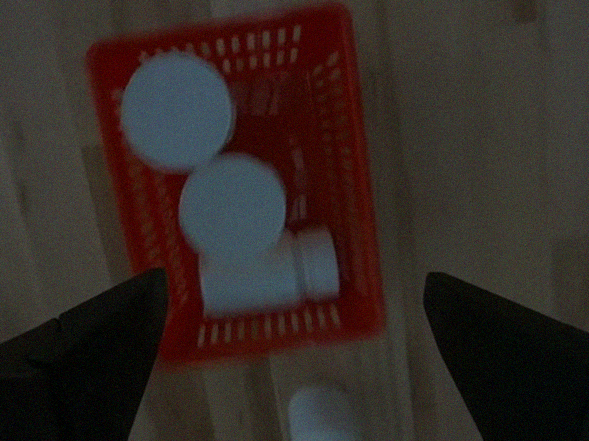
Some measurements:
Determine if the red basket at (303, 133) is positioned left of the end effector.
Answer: No
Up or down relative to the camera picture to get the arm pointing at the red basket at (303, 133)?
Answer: Move up in the image.
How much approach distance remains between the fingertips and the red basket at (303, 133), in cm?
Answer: About 13.4 cm.
